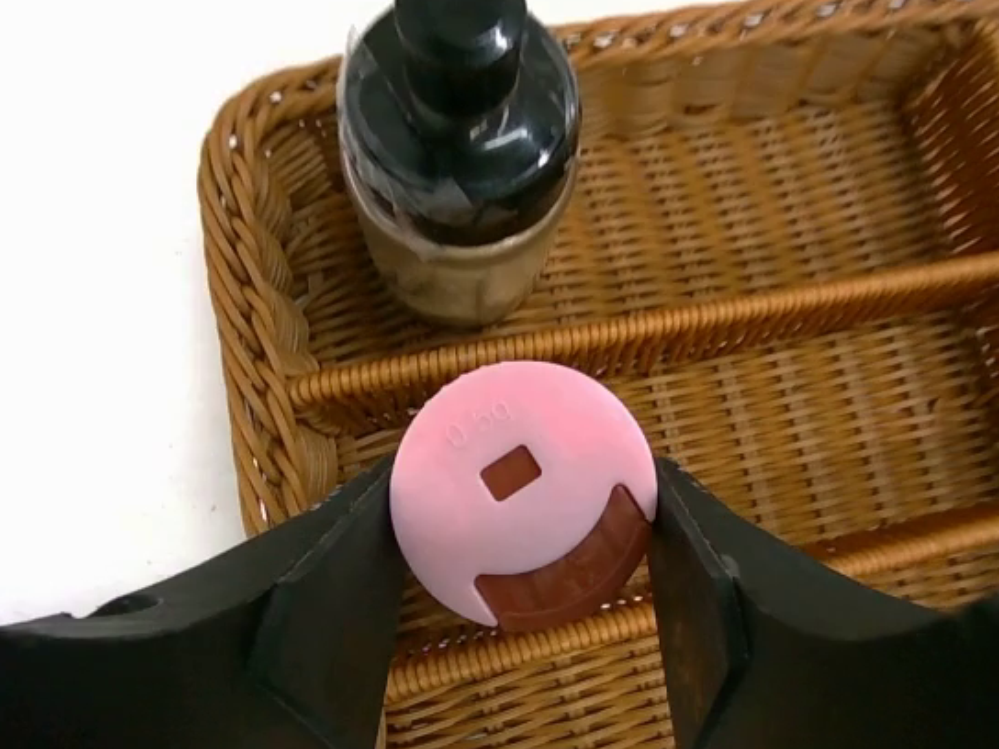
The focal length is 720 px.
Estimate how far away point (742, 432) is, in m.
0.27
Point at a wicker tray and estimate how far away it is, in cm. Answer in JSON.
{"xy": [871, 199], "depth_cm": 29.2}
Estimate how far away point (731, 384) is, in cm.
27.3
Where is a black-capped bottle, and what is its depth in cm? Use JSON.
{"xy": [460, 94], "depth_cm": 14.4}
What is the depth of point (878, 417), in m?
0.28
